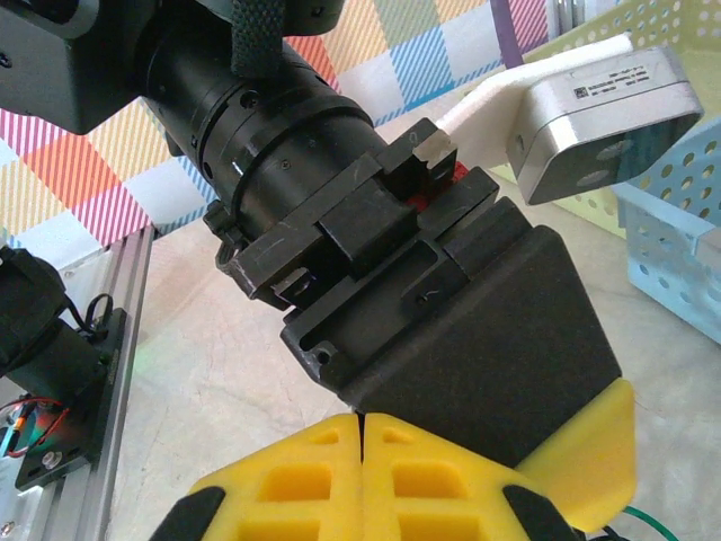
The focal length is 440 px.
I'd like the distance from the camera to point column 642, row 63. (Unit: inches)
Depth: 4.8 inches.
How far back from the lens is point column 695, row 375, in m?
0.234 metres from the camera.
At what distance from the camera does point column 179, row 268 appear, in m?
The camera is 0.539 metres from point column 179, row 268.
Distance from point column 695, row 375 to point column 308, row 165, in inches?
9.5 inches
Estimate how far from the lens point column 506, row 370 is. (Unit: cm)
It's about 9.2 centimetres away.
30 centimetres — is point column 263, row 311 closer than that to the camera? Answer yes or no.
No
